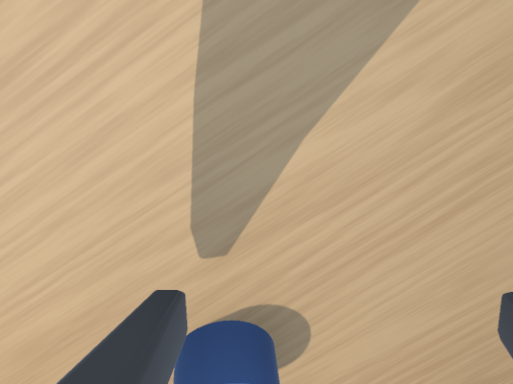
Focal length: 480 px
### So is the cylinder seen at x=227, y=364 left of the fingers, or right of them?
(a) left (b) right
a

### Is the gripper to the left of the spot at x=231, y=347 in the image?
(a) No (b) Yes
a

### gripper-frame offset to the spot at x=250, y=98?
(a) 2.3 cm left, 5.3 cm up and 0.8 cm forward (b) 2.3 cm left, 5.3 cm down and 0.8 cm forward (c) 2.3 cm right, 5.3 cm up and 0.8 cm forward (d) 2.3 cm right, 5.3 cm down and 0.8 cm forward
a

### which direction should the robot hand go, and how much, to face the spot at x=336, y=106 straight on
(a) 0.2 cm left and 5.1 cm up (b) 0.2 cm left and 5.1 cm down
a

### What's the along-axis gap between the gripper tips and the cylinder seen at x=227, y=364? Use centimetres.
1.2 cm

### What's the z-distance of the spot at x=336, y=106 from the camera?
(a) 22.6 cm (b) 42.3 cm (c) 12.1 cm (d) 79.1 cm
c

